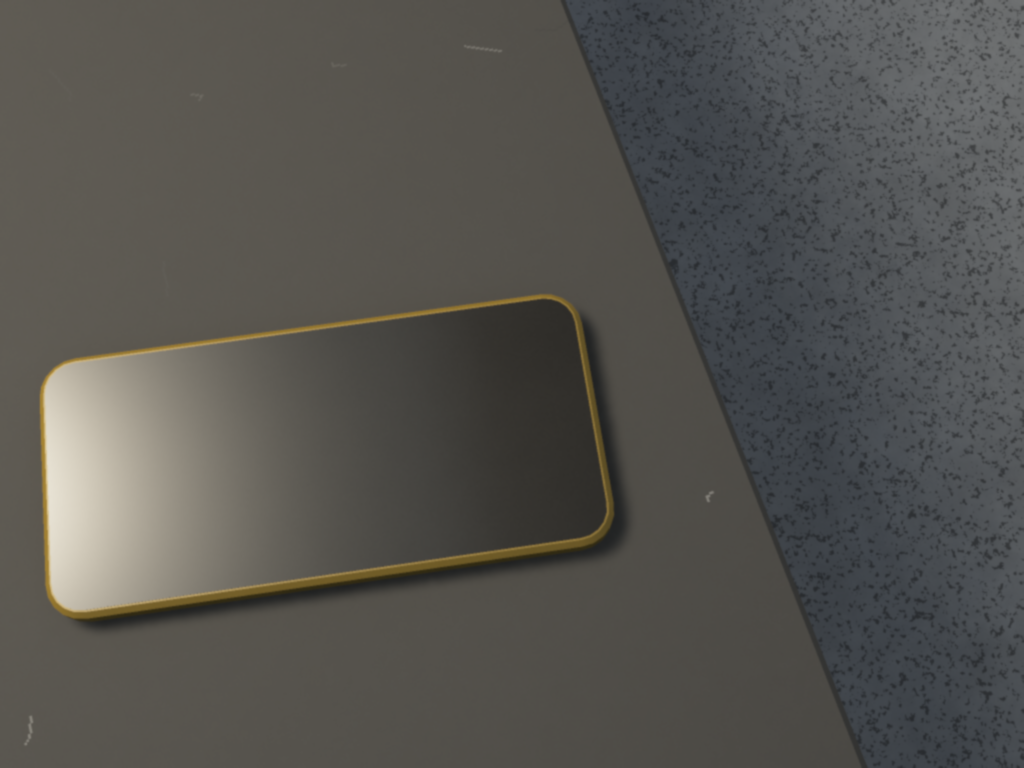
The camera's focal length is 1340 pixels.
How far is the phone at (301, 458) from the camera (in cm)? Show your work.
Physical size ~ 15.2 cm
Endpoints: (43, 495), (597, 416)
Apparent size = sqrt((597 - 43)**2 + (495 - 416)**2) = 560 px
Depth = focal length * physical size / apparent size = 1340 * 15.2 / 560 = 36.4 cm
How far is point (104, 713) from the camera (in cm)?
35.0
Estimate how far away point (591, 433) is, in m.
0.365
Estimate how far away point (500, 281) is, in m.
0.389
